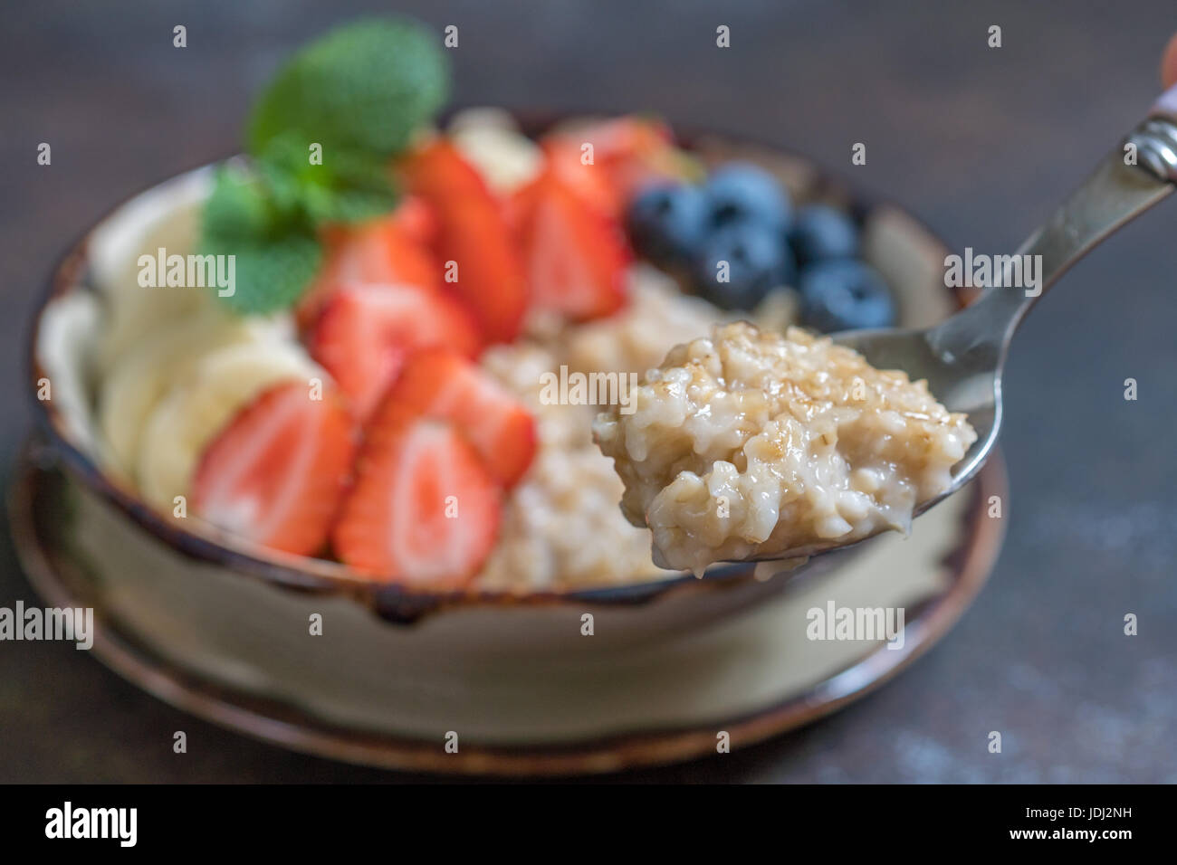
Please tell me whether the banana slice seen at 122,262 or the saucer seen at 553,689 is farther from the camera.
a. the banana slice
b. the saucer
a. the banana slice
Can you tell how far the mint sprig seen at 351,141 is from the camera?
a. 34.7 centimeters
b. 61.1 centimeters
a. 34.7 centimeters
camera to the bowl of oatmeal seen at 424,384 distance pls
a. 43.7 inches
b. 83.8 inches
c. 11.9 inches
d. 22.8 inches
c. 11.9 inches
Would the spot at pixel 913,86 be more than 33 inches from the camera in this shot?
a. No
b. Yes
a. No
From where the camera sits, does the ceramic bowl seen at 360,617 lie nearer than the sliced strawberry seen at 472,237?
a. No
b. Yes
b. Yes
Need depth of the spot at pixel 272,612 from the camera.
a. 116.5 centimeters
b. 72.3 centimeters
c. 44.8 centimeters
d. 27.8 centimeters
d. 27.8 centimeters
